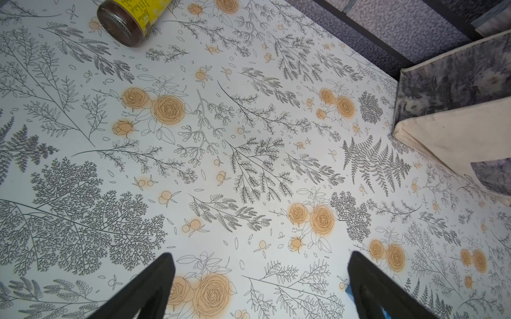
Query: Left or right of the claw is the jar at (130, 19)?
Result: left
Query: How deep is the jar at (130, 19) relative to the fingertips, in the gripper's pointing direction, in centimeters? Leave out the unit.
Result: 18.8
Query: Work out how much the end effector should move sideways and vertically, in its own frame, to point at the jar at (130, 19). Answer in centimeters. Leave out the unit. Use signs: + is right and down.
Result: -14.6, -12.8
